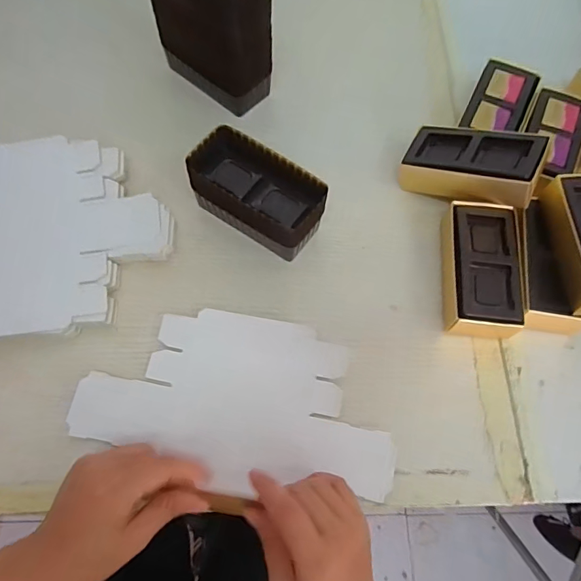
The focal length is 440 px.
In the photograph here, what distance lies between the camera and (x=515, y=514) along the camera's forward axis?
93.2cm

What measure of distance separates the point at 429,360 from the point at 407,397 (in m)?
0.04

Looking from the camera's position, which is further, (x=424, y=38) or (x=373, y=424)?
(x=424, y=38)

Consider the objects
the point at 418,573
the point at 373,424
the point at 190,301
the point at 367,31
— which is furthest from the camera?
the point at 418,573

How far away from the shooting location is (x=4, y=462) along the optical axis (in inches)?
12.95

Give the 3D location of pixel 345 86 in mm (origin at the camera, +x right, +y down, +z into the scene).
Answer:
(59, -214, 505)

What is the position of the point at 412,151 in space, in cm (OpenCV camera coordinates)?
(11.3, -12.6, 43.1)

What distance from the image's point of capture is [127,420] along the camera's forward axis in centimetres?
33.7

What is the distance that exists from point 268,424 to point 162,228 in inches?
7.72

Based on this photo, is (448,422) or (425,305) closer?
(448,422)

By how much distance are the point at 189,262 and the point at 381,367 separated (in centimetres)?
19.1

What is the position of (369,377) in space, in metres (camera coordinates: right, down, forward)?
(0.064, 0.072, 0.353)

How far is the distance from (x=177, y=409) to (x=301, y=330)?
118mm

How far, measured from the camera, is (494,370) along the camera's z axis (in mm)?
366

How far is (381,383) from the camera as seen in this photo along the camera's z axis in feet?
1.16

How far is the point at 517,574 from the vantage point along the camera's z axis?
2.956ft

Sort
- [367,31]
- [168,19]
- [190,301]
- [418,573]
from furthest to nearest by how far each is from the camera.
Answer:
[418,573] → [367,31] → [168,19] → [190,301]

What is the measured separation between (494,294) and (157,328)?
0.910 ft

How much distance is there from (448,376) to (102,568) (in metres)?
0.28

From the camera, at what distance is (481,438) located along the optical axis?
1.116ft

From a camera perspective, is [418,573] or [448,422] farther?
[418,573]

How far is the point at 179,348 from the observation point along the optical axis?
0.36 m

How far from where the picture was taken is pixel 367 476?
1.057 feet
